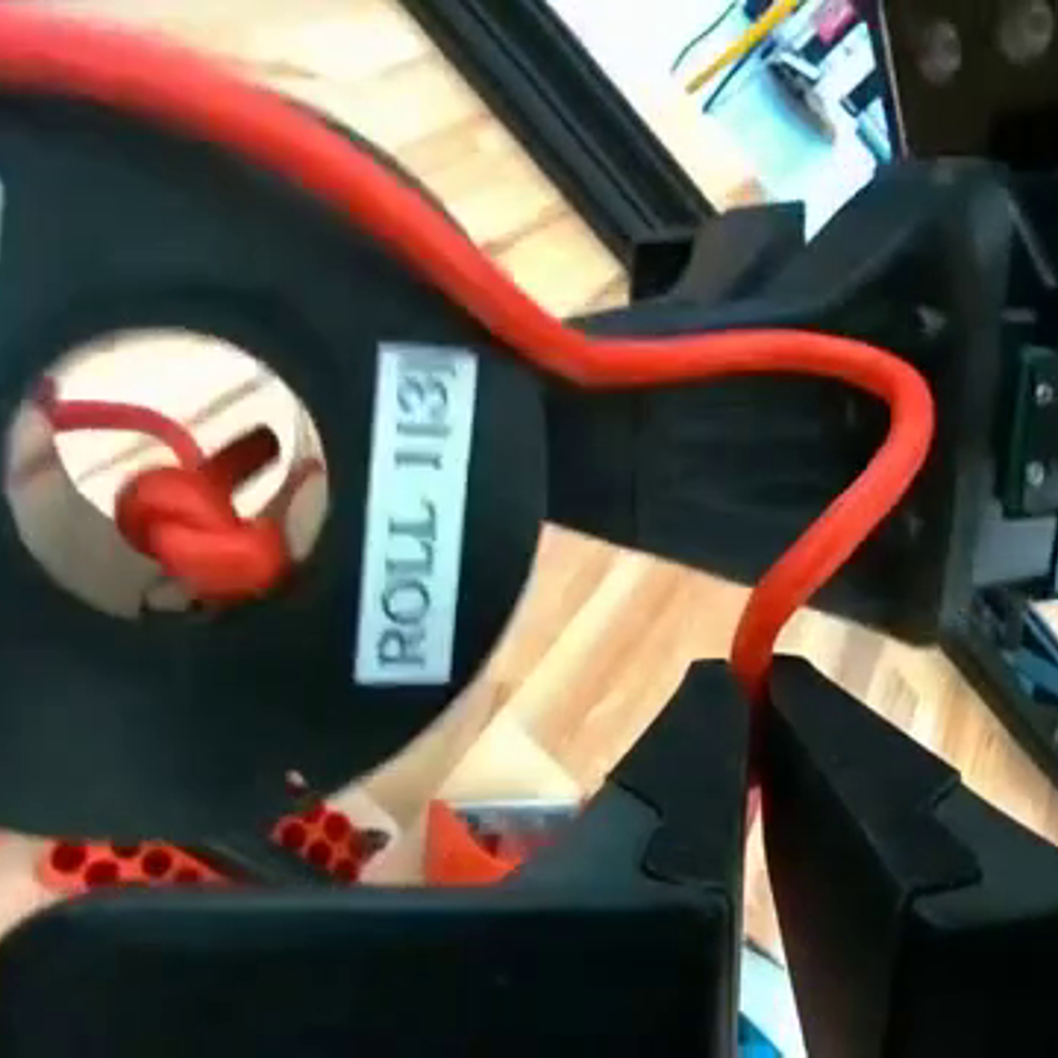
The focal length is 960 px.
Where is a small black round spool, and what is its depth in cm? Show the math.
Position in the image: (139, 724)
Opposite edges: (119, 116), (119, 833)
Size in pixels = 833 - 116 = 717 px
Actual size ≈ 5.8 cm
Distance = focal length × actual size / size in pixels = 960 × 5.8 / 717 = 7.8 cm
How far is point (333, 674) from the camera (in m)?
0.09
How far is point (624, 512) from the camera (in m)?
0.12
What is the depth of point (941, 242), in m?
0.11
